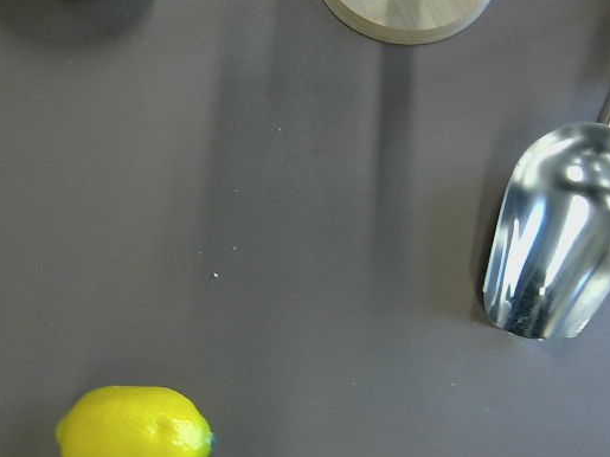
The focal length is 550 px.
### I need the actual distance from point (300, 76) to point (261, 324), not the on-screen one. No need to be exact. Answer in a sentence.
The estimated distance from point (261, 324) to point (300, 76) is 19 centimeters.

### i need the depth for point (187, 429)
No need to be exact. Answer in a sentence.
Point (187, 429) lies at roughly 31 centimeters from the camera.

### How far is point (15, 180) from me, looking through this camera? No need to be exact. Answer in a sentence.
As far as I can tell, point (15, 180) is 39 centimeters from the camera.

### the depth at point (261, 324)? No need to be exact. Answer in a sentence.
Seen from the camera, point (261, 324) lies at a depth of 38 centimeters.

